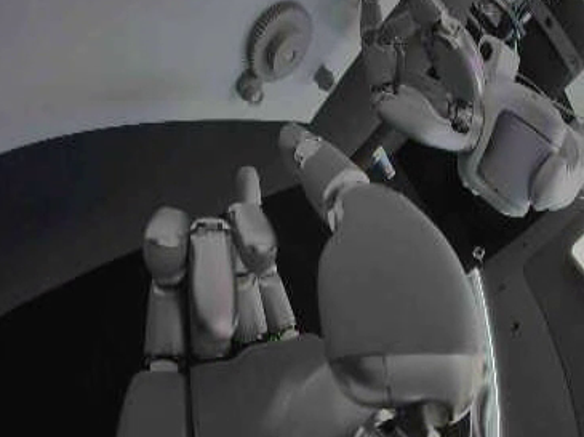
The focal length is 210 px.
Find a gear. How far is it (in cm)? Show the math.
Pixel: (279, 39)
Endpoints: (260, 77), (297, 3)
Span in pixels = sqrt((297 - 260)^2 + (77 - 3)^2) = 83 px
Real span: about 5.6 cm
Depth = focal length * real span / span in pixels = 210 * 5.6 / 83 = 14.2 cm
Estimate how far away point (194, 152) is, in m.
0.202
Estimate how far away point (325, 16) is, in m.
0.171
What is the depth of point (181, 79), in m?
0.128
